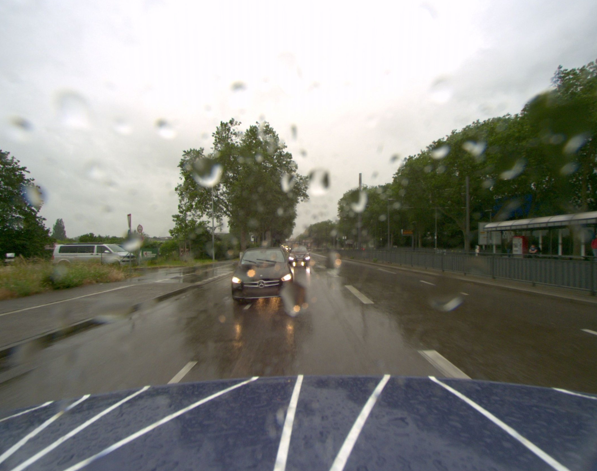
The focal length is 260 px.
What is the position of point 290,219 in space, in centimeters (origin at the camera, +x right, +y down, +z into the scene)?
(-195, -394, 6568)

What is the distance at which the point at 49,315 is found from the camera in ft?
20.2

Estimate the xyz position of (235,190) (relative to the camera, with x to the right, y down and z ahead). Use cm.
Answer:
(-668, -476, 2772)

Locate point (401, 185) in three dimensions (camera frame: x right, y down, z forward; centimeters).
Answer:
(1731, -835, 4325)

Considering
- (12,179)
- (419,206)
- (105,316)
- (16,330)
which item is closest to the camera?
(16,330)

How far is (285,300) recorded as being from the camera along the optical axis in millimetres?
6857

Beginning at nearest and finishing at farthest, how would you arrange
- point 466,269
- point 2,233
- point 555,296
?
point 555,296, point 466,269, point 2,233

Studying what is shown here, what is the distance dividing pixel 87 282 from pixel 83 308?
406 cm

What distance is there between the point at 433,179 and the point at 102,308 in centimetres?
4151

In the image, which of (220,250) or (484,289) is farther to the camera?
(220,250)

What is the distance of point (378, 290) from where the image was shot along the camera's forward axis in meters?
9.03

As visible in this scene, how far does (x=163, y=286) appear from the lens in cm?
1104

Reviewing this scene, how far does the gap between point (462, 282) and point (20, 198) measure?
50.9 meters

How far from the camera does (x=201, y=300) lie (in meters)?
8.32

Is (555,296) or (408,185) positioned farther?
(408,185)

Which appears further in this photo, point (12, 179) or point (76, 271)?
point (12, 179)

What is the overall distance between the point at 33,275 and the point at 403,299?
44.6 feet

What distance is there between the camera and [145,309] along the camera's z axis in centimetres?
713

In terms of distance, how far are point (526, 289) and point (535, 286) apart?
36cm

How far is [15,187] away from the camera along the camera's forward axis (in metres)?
32.5

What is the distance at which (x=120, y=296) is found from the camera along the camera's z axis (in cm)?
849

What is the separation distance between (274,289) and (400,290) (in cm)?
478

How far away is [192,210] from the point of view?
23382mm
